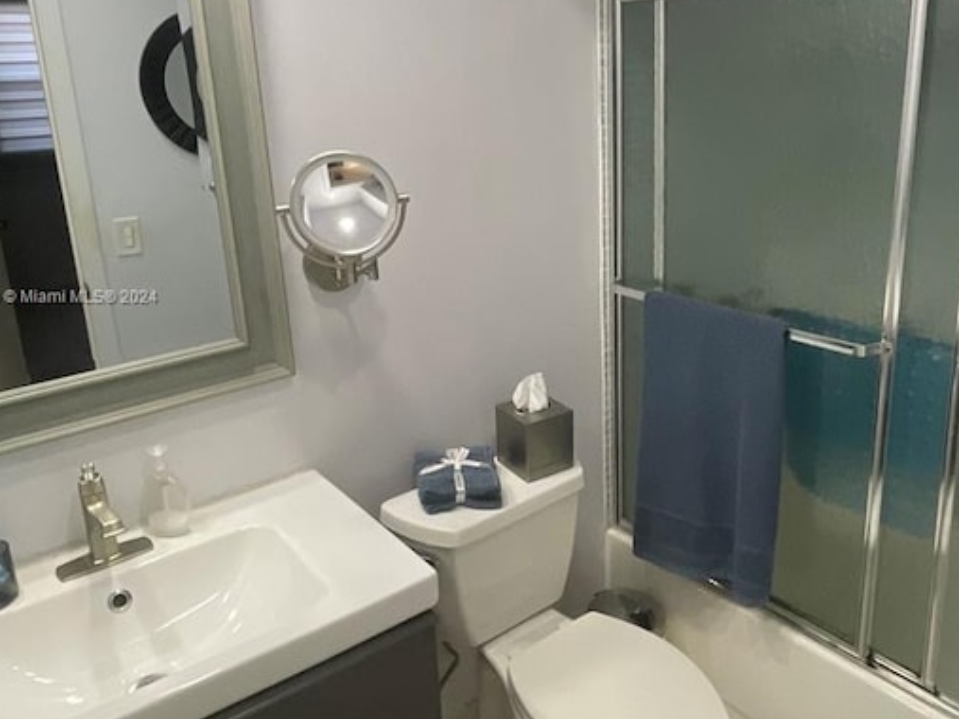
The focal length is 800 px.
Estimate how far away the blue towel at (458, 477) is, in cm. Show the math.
Edges: (413, 481), (501, 481)
Real span ≈ 17.1 cm
Span in the image = 501 − 413 = 88 px
Distance = focal length × real span ÷ span in the image = 800 × 17.1 ÷ 88 = 155.5 cm
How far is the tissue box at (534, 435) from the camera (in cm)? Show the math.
Edges: (551, 398), (551, 476)
Real span ≈ 16.6 cm
Span in the image = 476 − 398 = 78 px
Distance = focal length × real span ÷ span in the image = 800 × 16.6 ÷ 78 = 170.3 cm
